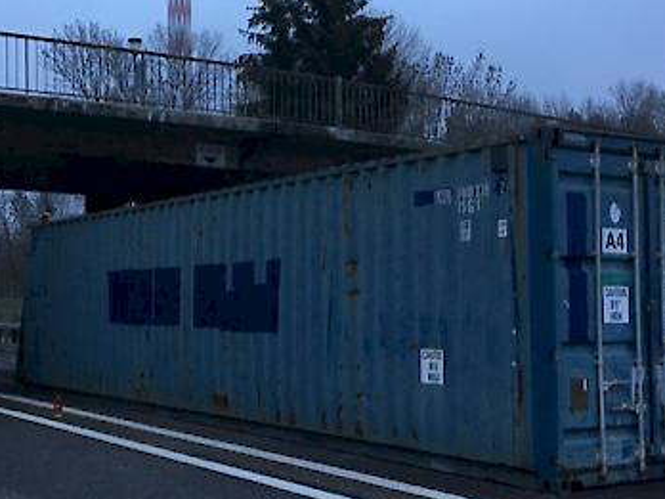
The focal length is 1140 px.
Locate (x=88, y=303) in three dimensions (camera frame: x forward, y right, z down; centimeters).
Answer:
(1835, -396, 87)

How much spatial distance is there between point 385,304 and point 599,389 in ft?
8.08

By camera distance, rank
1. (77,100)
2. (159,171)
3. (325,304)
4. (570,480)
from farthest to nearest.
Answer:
(159,171) > (77,100) > (325,304) > (570,480)

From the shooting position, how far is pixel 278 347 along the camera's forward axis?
1336cm

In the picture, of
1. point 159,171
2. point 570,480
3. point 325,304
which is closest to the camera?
point 570,480

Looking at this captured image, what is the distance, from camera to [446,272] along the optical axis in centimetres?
1093

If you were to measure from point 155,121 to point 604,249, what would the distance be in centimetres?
1220

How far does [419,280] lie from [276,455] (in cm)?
245

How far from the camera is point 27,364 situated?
68.8ft

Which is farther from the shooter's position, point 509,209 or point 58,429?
point 58,429

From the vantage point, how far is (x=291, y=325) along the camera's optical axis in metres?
13.1

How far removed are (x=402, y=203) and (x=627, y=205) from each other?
217cm

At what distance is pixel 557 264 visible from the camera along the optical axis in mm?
9964

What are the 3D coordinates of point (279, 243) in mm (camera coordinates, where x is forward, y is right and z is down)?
(13470, -623, -68)

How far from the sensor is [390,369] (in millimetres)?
11569

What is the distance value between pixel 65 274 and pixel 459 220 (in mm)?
10342

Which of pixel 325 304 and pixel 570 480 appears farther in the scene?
pixel 325 304

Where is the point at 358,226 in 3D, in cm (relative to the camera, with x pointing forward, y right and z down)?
(1212, 27, -24)

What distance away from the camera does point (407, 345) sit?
11.3 meters

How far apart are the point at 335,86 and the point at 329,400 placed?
1228 cm

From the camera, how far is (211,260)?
14827 mm

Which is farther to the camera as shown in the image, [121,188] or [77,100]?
[121,188]

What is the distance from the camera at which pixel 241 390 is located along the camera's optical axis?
551 inches
